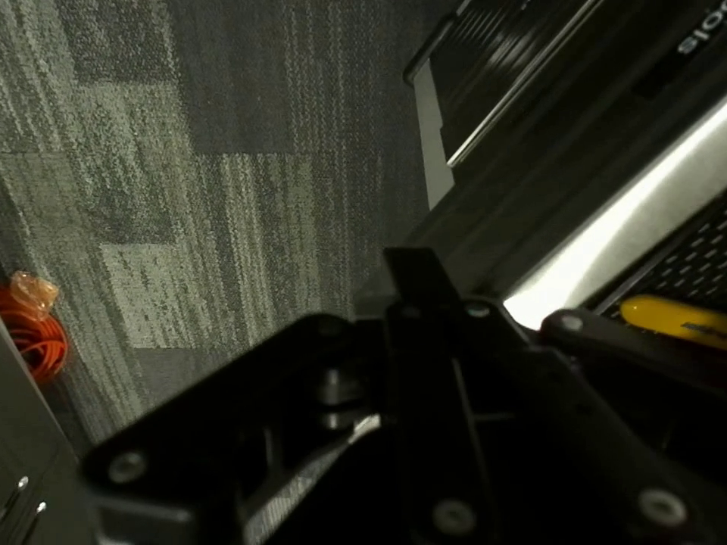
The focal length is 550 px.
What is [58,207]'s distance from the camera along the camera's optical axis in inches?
41.03

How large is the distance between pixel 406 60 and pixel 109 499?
87.0 centimetres

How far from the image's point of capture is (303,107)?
91.1cm

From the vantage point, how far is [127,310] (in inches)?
46.98

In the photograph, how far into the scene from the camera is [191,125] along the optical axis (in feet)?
3.065

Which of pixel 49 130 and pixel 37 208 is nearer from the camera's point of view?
pixel 49 130

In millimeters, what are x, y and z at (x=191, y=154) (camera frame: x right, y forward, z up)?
(-306, 966, 211)

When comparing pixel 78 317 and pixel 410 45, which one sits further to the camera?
pixel 78 317

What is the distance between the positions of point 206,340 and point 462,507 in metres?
1.230

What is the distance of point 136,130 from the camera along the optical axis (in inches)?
37.12

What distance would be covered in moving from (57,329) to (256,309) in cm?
46.1

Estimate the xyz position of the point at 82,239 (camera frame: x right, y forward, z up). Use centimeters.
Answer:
(-56.5, 108.4, 6.7)

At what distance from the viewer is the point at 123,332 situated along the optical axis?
1232 mm

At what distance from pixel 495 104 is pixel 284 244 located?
71.1 centimetres

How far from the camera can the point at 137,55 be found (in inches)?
34.04

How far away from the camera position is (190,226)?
1059 millimetres

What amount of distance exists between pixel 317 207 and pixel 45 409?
0.776 metres

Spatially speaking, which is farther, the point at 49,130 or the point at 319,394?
the point at 49,130

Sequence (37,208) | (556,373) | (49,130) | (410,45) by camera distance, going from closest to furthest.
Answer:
(556,373) → (410,45) → (49,130) → (37,208)

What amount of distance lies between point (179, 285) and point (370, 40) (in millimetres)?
631

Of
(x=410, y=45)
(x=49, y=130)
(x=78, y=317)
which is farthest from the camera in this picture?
(x=78, y=317)

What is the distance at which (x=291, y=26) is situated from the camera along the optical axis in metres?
0.833

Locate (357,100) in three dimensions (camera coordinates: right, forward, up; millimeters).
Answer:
(-10, 901, 282)
